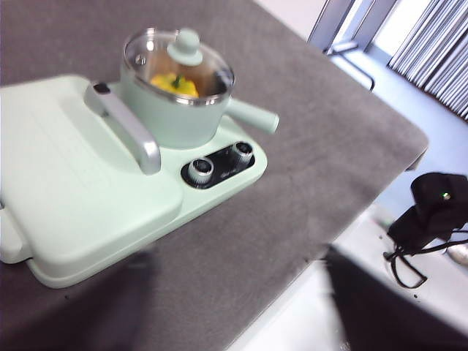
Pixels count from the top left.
The lid near 170,63 vs the knob near 200,167: smaller in real life is the knob.
From the knob near 200,167, the spot where the lid near 170,63 is lies, in the camera's frame, 0.04 m left, 0.14 m up and 0.01 m back.
